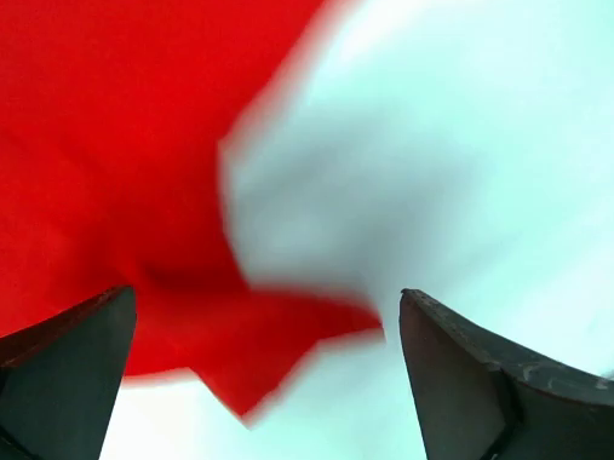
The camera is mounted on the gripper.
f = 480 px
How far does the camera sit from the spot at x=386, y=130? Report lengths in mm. The distance between the lens and the spot at x=386, y=130 is 225 mm.
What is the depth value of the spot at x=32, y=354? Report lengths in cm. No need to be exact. The spot at x=32, y=354 sits 9 cm from the camera.
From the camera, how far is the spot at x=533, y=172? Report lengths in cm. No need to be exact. Along the camera's viewing axis, the spot at x=533, y=172 is 24 cm out.
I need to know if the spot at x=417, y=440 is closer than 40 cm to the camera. Yes
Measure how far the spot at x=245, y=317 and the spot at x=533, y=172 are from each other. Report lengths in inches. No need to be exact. Taking depth into account, the spot at x=245, y=317 and the spot at x=533, y=172 are 6 in apart.
